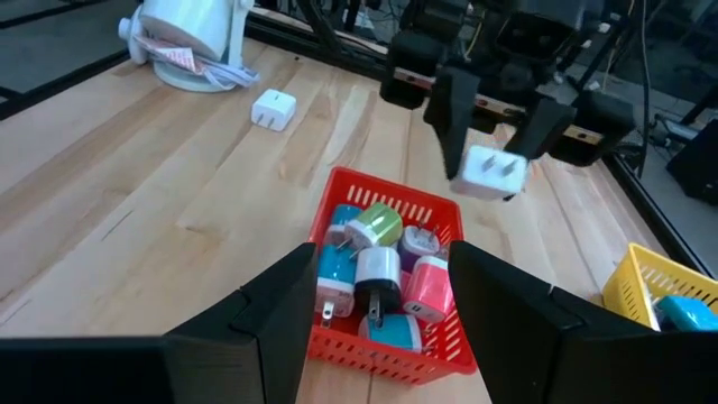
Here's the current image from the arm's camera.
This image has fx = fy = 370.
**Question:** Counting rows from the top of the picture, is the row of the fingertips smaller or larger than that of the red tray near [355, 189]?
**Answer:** larger

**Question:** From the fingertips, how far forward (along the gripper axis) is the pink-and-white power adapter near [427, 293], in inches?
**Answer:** 4.1 in

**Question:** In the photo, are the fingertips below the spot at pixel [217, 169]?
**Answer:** yes

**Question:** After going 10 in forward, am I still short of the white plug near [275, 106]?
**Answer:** yes

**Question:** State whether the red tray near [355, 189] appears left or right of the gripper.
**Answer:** left

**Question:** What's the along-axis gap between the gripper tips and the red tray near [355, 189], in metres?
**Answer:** 0.199 m

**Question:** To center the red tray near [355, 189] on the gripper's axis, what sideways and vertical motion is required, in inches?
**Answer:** left by 0.5 in, down by 1.8 in

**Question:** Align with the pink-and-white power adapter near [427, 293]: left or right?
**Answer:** right

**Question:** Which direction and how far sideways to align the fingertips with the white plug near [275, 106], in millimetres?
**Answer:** left by 105 mm

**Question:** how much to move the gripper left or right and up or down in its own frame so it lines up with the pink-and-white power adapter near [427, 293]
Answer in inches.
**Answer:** right by 1.4 in, down by 3.4 in

